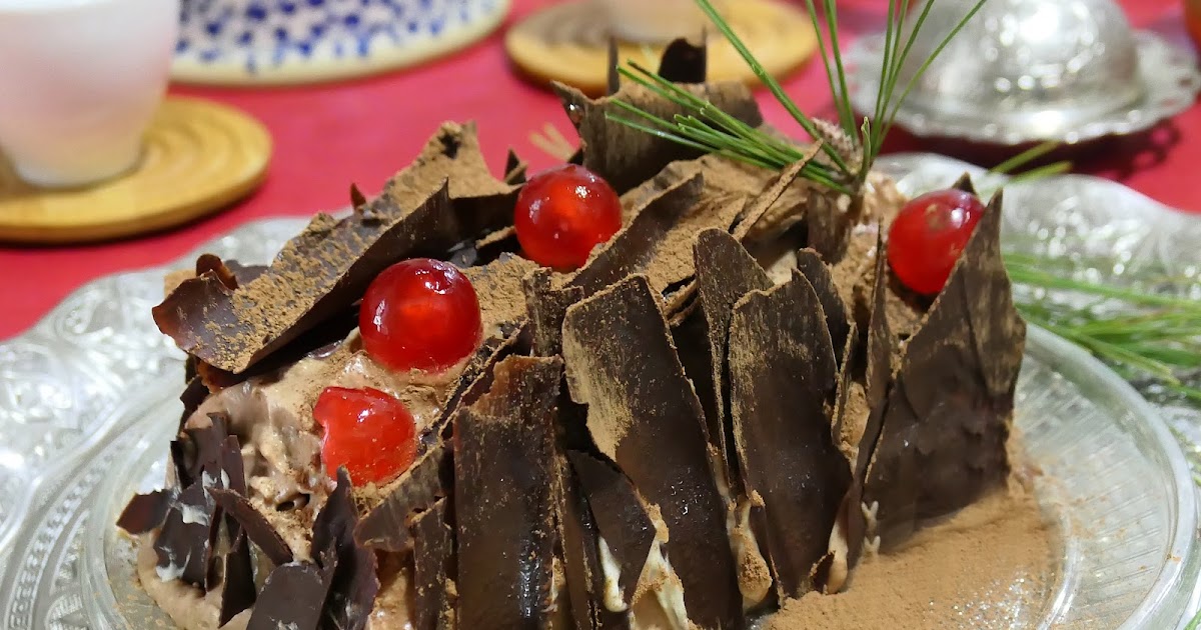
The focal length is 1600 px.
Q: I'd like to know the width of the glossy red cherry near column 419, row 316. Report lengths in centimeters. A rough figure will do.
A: 2 centimeters.
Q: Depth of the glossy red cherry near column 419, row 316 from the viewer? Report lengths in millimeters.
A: 266 millimeters.
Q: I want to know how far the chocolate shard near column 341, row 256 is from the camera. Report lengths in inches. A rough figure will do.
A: 11 inches.
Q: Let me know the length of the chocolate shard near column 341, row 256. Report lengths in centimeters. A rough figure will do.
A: 6 centimeters.
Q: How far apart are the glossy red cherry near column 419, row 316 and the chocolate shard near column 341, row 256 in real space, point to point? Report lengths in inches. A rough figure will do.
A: 1 inch.
